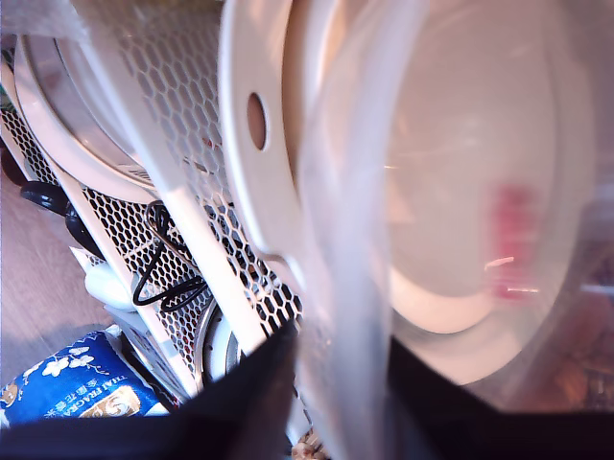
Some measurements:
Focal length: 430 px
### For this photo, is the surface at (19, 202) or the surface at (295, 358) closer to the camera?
Comparing the surface at (19, 202) with the surface at (295, 358), the nearer to the camera is the surface at (295, 358).

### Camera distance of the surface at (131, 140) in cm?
Seen from the camera, the surface at (131, 140) lies at a depth of 24.1 cm.

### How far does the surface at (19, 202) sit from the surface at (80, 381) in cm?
Taking depth into account, the surface at (80, 381) and the surface at (19, 202) are 39.1 cm apart.

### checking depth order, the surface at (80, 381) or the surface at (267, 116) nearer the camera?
Between the surface at (267, 116) and the surface at (80, 381), the nearer to the camera turns out to be the surface at (267, 116).

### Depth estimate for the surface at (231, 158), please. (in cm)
The surface at (231, 158) sits 14.8 cm from the camera.

